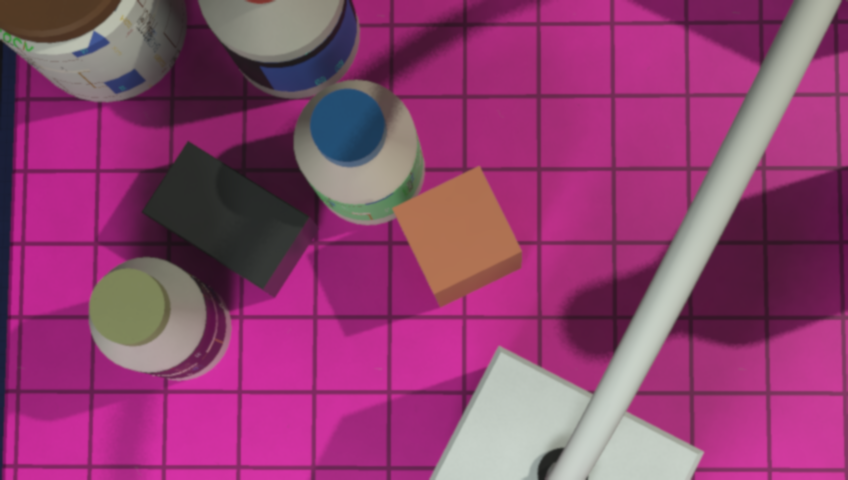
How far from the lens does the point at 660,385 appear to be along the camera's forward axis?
2.657 feet

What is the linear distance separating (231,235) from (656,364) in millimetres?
199

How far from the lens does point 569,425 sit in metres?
0.703

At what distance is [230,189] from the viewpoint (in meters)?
0.790

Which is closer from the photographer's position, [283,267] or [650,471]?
[650,471]

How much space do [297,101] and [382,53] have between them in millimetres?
45

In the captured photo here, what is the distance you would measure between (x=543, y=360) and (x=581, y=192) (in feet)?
0.258

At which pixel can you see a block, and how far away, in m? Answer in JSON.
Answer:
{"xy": [231, 219], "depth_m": 0.788}

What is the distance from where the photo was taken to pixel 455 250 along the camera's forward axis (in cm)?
75.9

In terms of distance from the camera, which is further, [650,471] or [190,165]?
[190,165]

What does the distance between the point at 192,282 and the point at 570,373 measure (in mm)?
180

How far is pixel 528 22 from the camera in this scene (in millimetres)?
834

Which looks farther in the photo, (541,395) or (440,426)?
(440,426)

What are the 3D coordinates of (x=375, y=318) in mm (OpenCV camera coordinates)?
(-22, 36, 820)

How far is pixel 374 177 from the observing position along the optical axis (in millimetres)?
743

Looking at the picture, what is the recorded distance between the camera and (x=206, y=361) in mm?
796

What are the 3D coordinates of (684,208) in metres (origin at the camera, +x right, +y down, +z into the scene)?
(0.118, -0.014, 0.820)

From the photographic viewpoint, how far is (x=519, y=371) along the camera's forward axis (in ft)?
2.317
